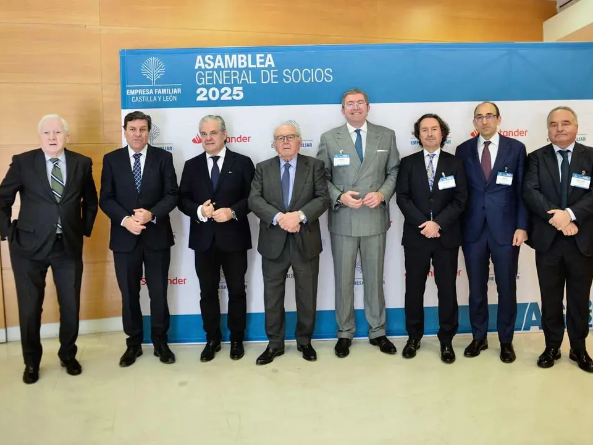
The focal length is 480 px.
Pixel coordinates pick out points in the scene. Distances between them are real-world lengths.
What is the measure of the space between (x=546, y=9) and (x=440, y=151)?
3.01 meters

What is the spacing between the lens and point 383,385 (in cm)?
330

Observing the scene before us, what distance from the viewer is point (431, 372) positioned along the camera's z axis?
3493mm

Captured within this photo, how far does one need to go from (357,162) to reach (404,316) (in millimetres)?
1454

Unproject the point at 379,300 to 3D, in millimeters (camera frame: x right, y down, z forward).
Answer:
(680, 639, 3909)

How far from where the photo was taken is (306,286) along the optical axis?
3724 mm

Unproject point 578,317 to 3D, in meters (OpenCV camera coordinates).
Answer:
(2.06, 0.70, 3.49)

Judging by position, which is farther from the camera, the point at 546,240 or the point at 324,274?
the point at 324,274

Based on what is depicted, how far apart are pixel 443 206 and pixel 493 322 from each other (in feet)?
4.49

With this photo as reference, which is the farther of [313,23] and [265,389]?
[313,23]

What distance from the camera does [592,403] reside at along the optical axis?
3006 mm

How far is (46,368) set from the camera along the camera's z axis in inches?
146

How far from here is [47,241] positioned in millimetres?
3343

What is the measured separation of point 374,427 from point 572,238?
6.37ft

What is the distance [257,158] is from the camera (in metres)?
4.10

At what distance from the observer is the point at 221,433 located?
2750 millimetres

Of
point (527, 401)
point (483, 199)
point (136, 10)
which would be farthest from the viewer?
point (136, 10)

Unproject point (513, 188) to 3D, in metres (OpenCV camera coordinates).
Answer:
(1.64, -0.25, 3.61)

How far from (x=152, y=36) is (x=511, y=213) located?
3.57 metres

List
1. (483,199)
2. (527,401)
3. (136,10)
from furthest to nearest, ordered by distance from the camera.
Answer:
1. (136,10)
2. (483,199)
3. (527,401)

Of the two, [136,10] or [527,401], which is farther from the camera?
[136,10]

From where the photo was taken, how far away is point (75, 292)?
3.54 metres

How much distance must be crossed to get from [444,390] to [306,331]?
1124 millimetres
